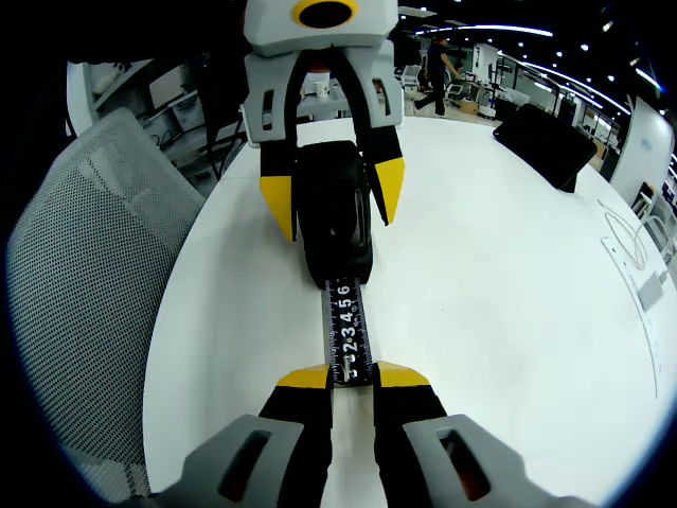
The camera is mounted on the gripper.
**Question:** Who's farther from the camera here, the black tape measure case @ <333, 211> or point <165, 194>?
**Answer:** Point <165, 194>

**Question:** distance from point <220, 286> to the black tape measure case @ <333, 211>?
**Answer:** 119 mm

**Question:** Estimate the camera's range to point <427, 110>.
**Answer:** 2954 mm

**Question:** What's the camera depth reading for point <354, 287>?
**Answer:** 147 mm

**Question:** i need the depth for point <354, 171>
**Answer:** 120 mm

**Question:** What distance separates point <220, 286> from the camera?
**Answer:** 171 mm

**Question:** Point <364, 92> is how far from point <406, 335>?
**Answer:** 155 mm

